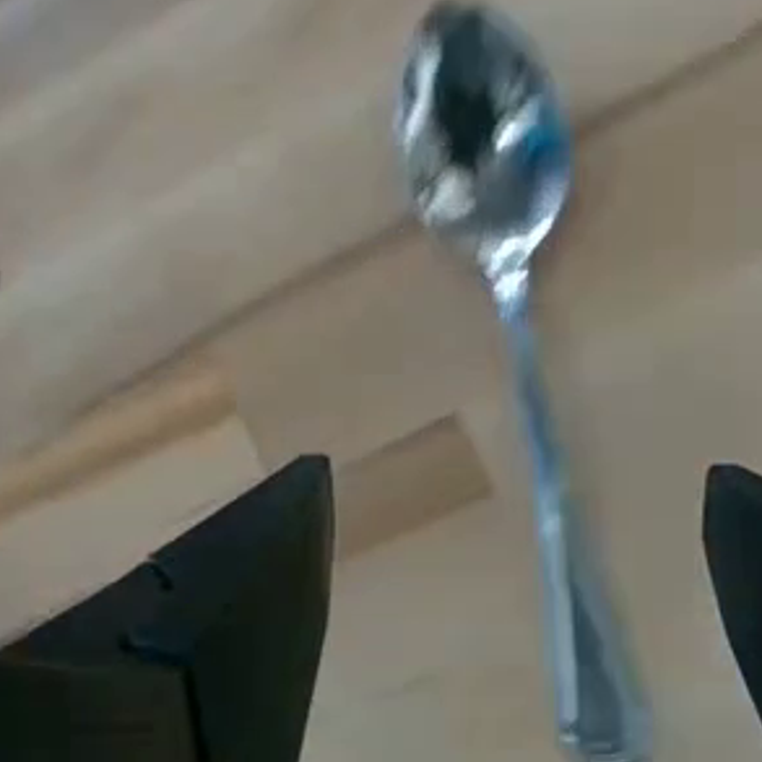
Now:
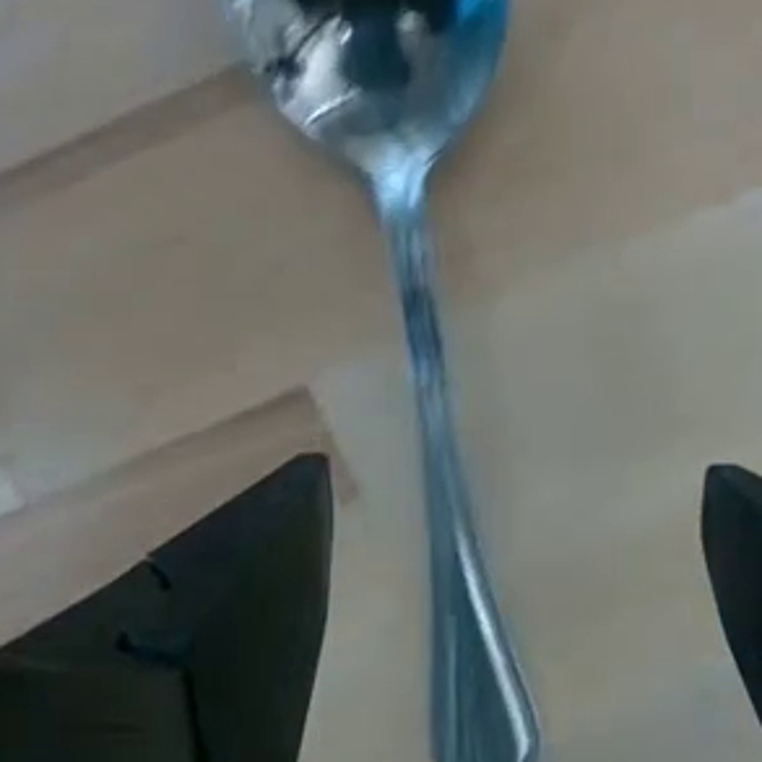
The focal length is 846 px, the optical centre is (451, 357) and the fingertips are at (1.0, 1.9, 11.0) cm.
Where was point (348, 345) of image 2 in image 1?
[480, 384]
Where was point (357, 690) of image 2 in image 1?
[495, 663]
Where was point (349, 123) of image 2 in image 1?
[470, 231]
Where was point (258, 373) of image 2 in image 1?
[423, 404]
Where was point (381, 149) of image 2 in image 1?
[490, 242]
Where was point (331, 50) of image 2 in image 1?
[456, 180]
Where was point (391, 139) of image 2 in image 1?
[497, 234]
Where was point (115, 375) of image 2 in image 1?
[336, 407]
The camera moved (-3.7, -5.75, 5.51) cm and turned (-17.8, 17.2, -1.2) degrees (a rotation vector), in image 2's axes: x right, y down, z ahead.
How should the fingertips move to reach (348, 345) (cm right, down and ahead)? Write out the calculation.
Match in image 1: (480, 384)
Lens distortion: small
Without the rotation = (480, 384) rotated by (17.8, -17.2, 1.2) degrees = (217, 107)
Shift in y = 107 - 345 = -238 px
Pixels from centre = 107 - 357 = -250 px
Depth = (focal length * move down - pixels from centre * move ahead) / shift = (846 * (-5.75) - (-250) * 5.51) / (-238) = (-4864.5 - (-1377.5)) / (-238) = -3487 / (-238) = 14.7 cm
Right of the camera = (x - centre x) * depth / focal length = (348 - 451) * 14.7 / 846 = -1.8 cm
Down from the camera = (y - centre y) * depth / focal length = (345 - 357) * 14.7 / 846 = -0.2 cm
From the fingertips = (right, down, depth) - fingertips = (-1.8, -0.2, 14.7) - (1.0, 1.9, 11.0) = (-2.8, -2.1, 3.7) cm
Between the fingers? no
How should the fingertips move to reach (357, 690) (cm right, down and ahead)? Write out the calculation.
Match in image 1: (495, 663)
Lens distortion: small
Without the rotation = (495, 663) rotated by (17.8, -17.2, 1.2) degrees = (236, 389)
Shift in y = 389 - 690 = -301 px
Pixels from centre = 389 - 357 = 32 px
Depth = (focal length * move down - pixels from centre * move ahead) / shift = (846 * (-5.75) - 32 * 5.51) / (-301) = (-4864.5 - 176.32) / (-301) = -5040.82 / (-301) = 16.7 cm
Right of the camera = (x - centre x) * depth / focal length = (357 - 451) * 16.7 / 846 = -1.9 cm
Down from the camera = (y - centre y) * depth / focal length = (690 - 357) * 16.7 / 846 = 6.6 cm
From the fingertips = (right, down, depth) - fingertips = (-1.9, 6.6, 16.7) - (1.0, 1.9, 11.0) = (-2.9, 4.7, 5.7) cm
Between the fingers? no
